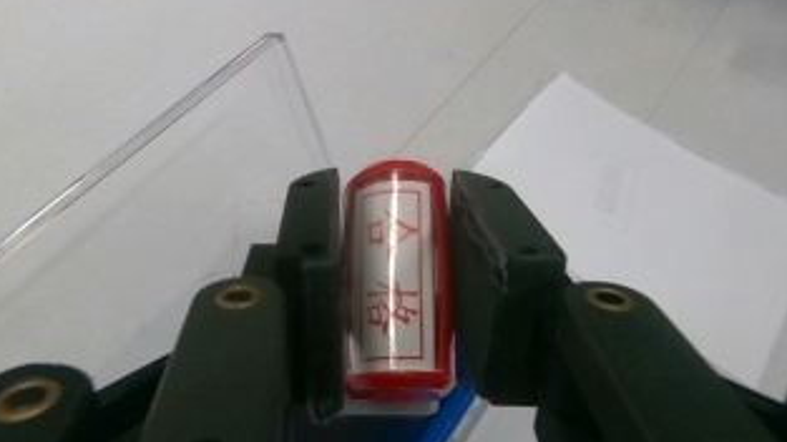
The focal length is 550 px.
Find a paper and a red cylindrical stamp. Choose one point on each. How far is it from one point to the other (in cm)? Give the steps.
Paper: at (665, 227), depth ≈ 25.5 cm
Red cylindrical stamp: at (398, 312), depth ≈ 10.3 cm
Offset across the image ≈ 13.9 cm
Depth offset = 25.5 - 10.3 = 15.2 cm
Straight-line distance = √(offset across the image² + depth offset²) = √(13.9² + 15.2²) = 20.6 cm
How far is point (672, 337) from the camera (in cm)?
7.1
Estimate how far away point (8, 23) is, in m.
0.30
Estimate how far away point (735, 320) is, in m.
0.23
